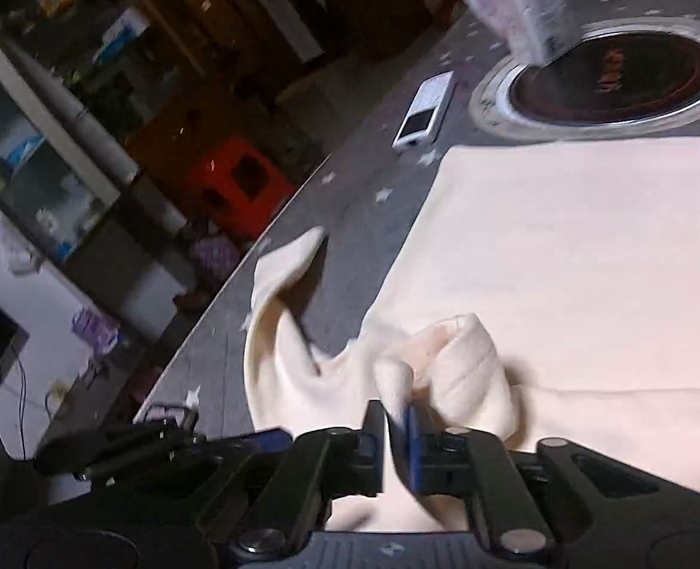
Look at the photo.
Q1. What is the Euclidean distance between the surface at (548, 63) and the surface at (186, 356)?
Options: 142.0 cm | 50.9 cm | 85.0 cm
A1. 50.9 cm

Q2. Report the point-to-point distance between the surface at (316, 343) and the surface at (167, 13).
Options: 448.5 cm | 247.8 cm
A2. 247.8 cm

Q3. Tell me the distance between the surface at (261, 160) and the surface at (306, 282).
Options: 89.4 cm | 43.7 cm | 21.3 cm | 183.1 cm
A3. 183.1 cm

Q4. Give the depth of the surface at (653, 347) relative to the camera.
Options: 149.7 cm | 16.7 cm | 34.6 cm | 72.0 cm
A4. 16.7 cm

